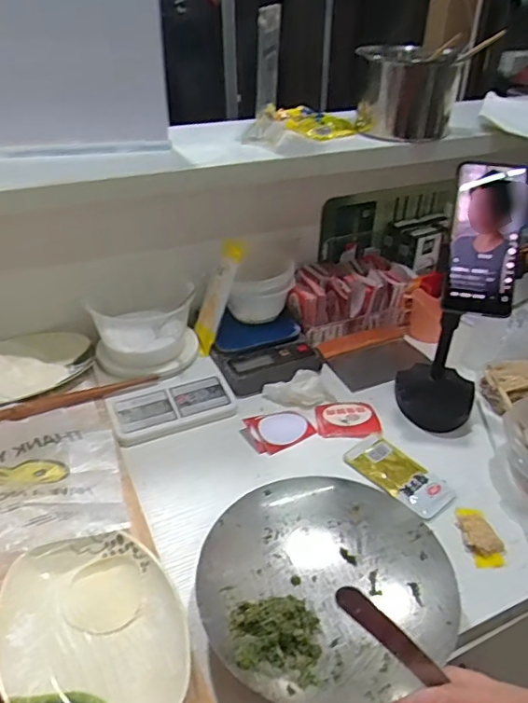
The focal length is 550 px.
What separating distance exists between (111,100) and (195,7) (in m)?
1.685

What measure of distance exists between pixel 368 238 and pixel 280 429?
422 millimetres

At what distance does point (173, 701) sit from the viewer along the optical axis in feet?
1.310

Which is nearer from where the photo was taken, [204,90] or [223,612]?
[223,612]

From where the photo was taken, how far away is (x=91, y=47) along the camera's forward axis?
2.177 ft

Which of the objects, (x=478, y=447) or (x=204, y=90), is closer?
(x=478, y=447)

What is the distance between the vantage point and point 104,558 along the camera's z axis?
1.653ft

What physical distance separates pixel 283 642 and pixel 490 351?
0.535 meters

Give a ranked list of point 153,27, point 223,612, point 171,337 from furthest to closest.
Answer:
point 171,337
point 153,27
point 223,612

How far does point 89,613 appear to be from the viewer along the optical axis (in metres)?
0.465

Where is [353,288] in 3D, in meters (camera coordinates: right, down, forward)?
(0.135, -0.096, 0.843)

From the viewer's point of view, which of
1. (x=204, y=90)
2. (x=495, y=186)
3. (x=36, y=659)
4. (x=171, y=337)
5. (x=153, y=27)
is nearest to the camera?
(x=36, y=659)

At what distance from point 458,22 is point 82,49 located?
6.434 ft

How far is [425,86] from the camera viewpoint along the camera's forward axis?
0.746 metres

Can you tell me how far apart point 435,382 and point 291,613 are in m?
0.390

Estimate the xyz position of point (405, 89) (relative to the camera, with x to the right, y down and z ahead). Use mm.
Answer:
(192, -356, 755)

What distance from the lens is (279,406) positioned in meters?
0.736

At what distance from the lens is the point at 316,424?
2.327ft

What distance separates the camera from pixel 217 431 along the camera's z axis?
2.300ft

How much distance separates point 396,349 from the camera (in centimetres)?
86.9

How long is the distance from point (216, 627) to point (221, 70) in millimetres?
2135

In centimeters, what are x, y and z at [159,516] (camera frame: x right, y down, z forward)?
(-11.4, 17.9, 60.3)

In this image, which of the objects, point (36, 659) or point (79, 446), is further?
point (79, 446)
